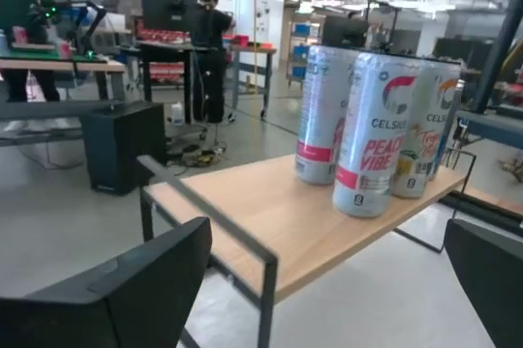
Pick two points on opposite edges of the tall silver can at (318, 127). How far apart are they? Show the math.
True size ≈ 15.2 cm
Edges: (308, 182), (334, 47)
Size in pixels = sqrt((334 - 308)^2 + (182 - 47)^2) = 137 px
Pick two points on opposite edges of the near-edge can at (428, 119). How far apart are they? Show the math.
True size ≈ 15.4 cm
Edges: (410, 197), (442, 62)
Size in pixels = sqrt((442 - 410)^2 + (197 - 62)^2) = 139 px
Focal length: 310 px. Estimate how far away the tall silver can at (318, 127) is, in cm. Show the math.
Distance = focal length * true size / size in pixels = 310 * 15.2 / 137 = 34.4 cm
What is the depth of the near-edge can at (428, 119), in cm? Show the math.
Distance = focal length * true size / size in pixels = 310 * 15.4 / 139 = 34.3 cm
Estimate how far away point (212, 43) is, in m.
2.901
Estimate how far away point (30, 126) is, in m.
2.386
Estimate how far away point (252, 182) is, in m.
0.375
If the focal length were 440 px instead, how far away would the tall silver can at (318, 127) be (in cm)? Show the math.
Distance = focal length * true size / size in pixels = 440 * 15.2 / 137 = 48.8 cm
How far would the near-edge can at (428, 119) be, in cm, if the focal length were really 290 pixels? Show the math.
Distance = focal length * true size / size in pixels = 290 * 15.4 / 139 = 32.1 cm
